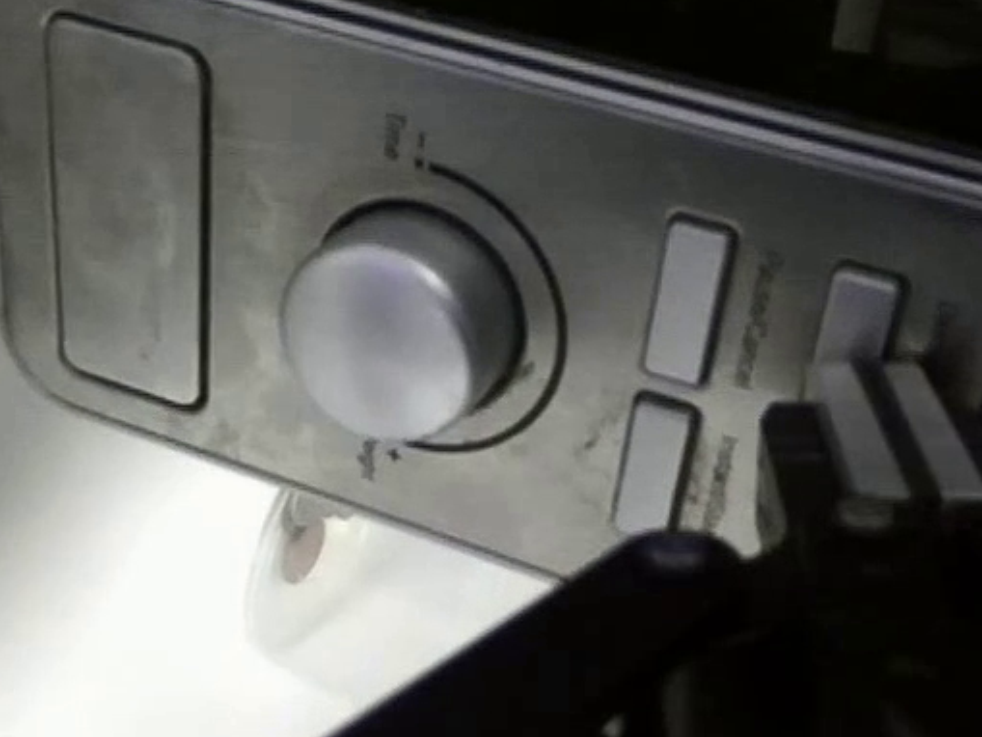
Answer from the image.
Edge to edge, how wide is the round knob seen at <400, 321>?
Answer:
About 34 millimeters across.
